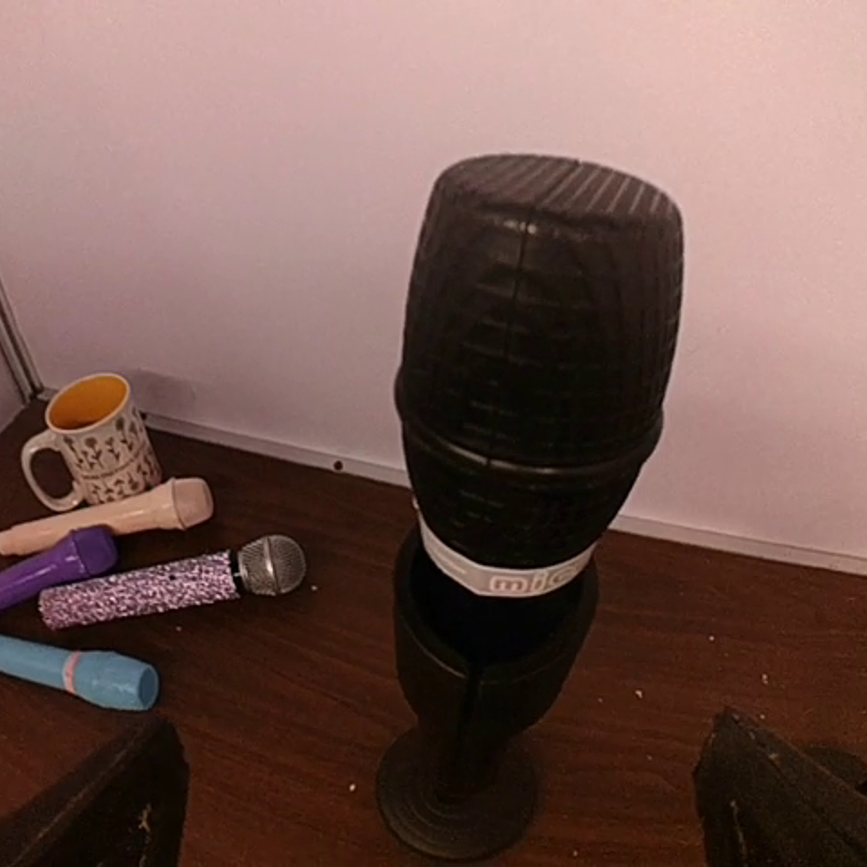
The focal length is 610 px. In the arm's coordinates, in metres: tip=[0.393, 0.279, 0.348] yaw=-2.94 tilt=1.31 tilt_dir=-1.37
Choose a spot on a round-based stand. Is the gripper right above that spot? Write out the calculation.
Round-based stand: pixel (477, 826)
Where the gripper would land: below the image
Offset right in the image ≈ 0.021 m
Offset up in the image ≈ 0.068 m
Image right, in the arm's axes = (cos(yaw), sin(yaw)) = (cos(-2.94), sin(-2.94)) = (-0.980, -0.200)
Image up, in the arm's axes = (-sin(yaw), cos(yaw)) = (0.200, -0.980)
Move = offset right × image right + offset up × image up = 0.021 × (-0.980, -0.200) + 0.068 × (0.200, -0.980) = (-0.007, -0.071) m
New position = tip + move = (0.393, 0.279) + (-0.007, -0.071) = (0.386, 0.208) m
Distance to move = √((-0.007)² + (-0.071)²) = 0.071 m
Lined up (within 0.02 m)? 0.071 ≥ 0.02, so no
